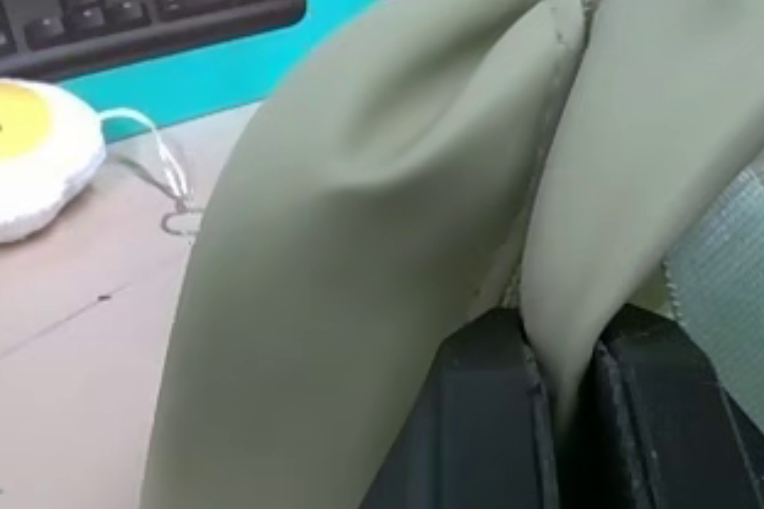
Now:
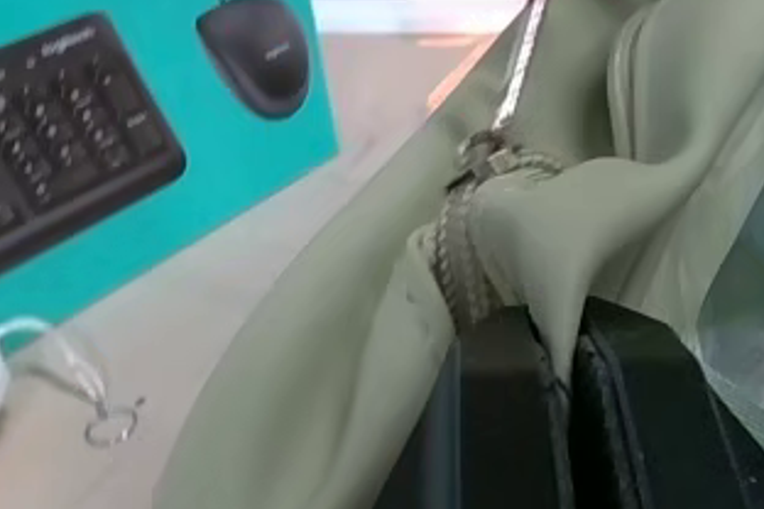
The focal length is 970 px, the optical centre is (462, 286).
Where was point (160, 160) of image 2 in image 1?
[283, 1]
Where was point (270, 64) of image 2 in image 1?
out of view
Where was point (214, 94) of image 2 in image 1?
out of view
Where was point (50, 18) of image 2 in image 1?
out of view
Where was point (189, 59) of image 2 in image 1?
out of view
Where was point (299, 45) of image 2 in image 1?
out of view
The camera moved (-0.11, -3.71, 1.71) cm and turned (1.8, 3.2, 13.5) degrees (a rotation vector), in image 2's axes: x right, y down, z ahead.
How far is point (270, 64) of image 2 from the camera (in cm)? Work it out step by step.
Same point in image 1: out of view, so can't triangulate
Estimated depth ~ 46.9 cm
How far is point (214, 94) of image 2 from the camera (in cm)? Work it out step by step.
Same point in image 1: out of view, so can't triangulate
Estimated depth ~ 44.6 cm
